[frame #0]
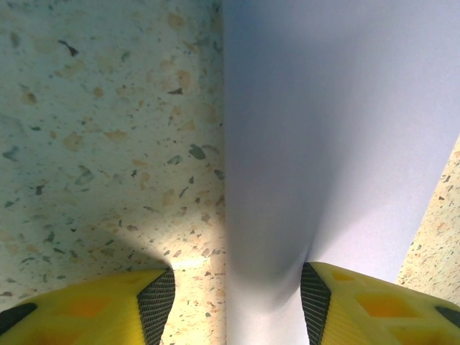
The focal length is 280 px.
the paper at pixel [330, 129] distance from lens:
8 centimetres.
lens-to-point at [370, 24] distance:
7 centimetres.
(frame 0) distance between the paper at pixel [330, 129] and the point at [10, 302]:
10 centimetres.
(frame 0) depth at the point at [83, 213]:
7 centimetres.
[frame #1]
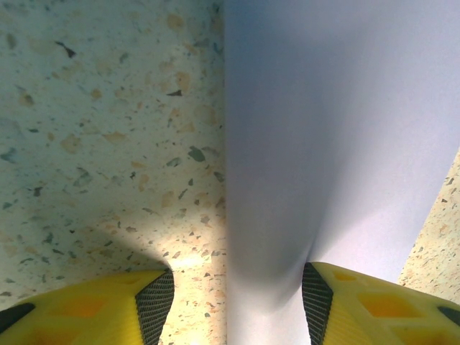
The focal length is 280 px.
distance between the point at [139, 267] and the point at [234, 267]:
3 centimetres.
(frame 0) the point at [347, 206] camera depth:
10 centimetres.
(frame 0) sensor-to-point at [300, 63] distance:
7 centimetres.
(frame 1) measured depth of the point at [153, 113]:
6 centimetres.
